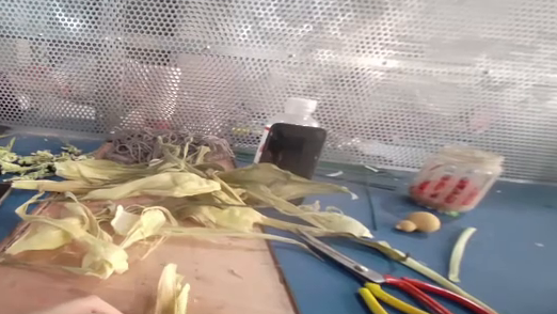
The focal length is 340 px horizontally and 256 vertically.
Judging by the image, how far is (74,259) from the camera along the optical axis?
0.878 ft

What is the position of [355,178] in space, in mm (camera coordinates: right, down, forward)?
(128, 53, 711)

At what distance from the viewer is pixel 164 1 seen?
22.77 inches

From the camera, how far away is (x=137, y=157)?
0.555 metres

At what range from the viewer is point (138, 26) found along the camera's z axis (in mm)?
582

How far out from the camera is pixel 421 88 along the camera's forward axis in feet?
2.475

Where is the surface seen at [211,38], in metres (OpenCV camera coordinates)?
(-0.121, -0.282, 0.623)

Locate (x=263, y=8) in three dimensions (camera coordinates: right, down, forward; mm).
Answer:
(-31, -334, 626)

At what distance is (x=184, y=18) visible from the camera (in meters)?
0.599

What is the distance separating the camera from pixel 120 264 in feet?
0.880

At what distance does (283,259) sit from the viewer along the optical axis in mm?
363

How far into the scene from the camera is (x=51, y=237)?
263mm
